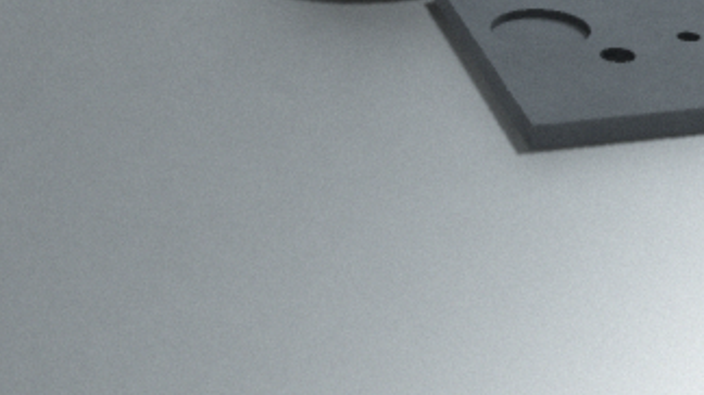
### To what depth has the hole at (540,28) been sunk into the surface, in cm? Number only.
0.5

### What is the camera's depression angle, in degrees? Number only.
31

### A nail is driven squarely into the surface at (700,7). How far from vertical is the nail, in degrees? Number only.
0

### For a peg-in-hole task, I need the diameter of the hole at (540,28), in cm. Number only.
4.3

